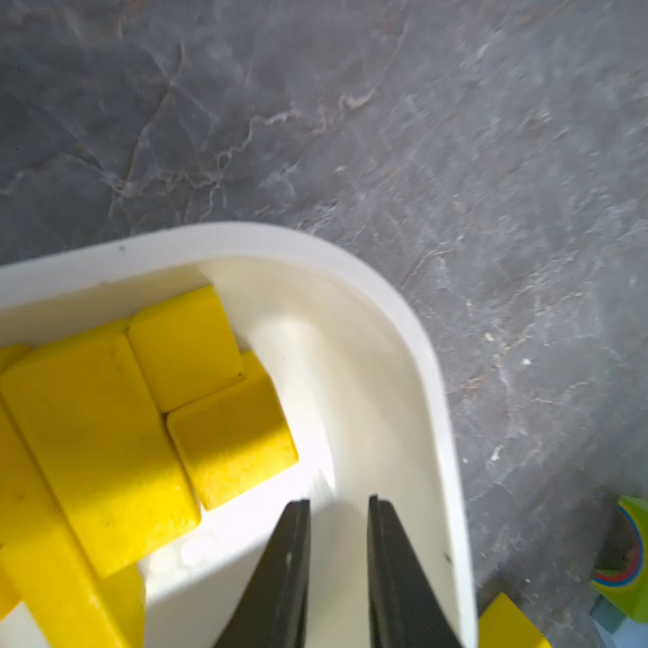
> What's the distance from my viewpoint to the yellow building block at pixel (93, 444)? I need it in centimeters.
I'd say 9.6 centimeters.
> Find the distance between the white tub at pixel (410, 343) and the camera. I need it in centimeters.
8.8 centimeters or so.
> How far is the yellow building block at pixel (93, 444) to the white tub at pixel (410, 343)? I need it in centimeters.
It comes to 8.3 centimeters.
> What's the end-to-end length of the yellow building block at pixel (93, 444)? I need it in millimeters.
Around 59 millimeters, longest side.
